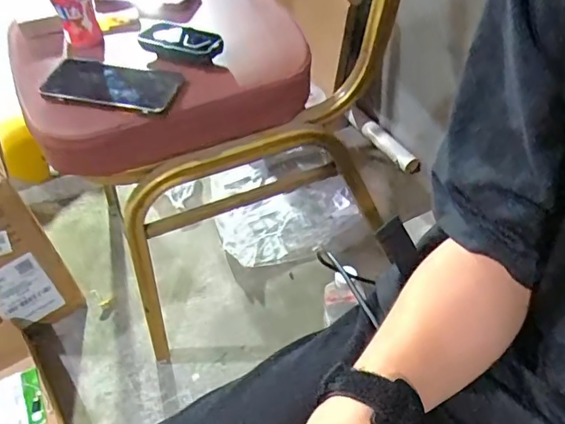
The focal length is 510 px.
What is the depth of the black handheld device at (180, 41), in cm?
64.5
